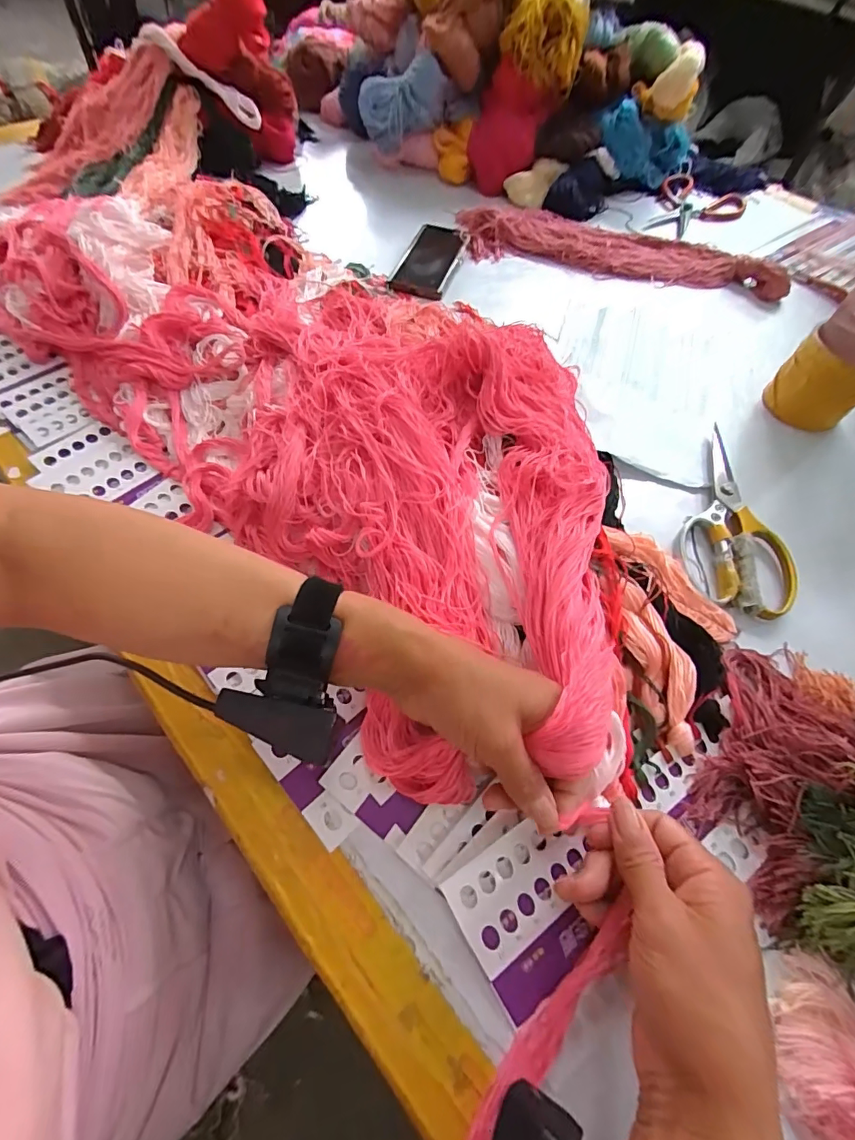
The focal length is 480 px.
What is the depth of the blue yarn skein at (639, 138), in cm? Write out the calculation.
Edges: (634, 98), (634, 184)
Real span parallel to the image plane ≈ 13.9 cm
Apparent span = 184 − 98 = 86 px
Distance = focal length × real span ÷ apparent span = 480 × 13.9 ÷ 86 = 77.6 cm
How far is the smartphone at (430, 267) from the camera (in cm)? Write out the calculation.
Edges: (446, 227), (411, 296)
Real span parallel to the image plane ≈ 10.4 cm
Apparent span = √((446 − 411)² + (296 − 227)²) = 77 px
Distance = focal length × real span ÷ apparent span = 480 × 10.4 ÷ 77 = 64.8 cm
